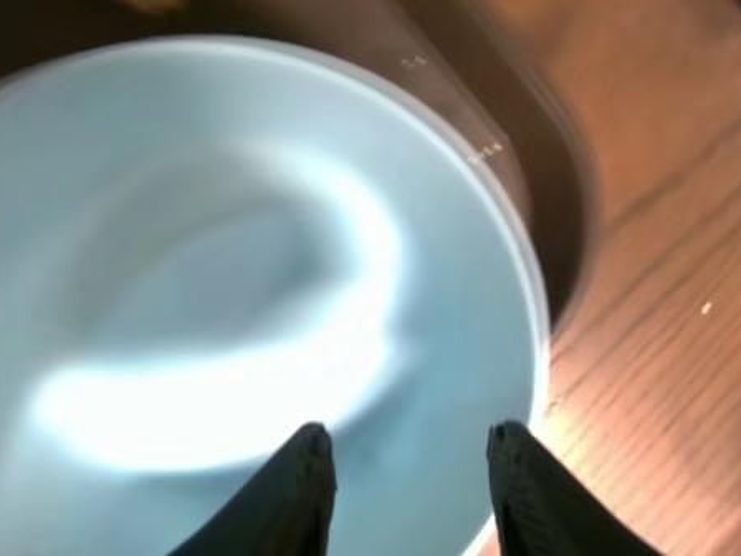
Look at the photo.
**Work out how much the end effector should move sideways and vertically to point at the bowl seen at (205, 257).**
left 4.6 centimeters, up 1.7 centimeters

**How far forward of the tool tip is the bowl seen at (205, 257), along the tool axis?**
4.2 centimeters

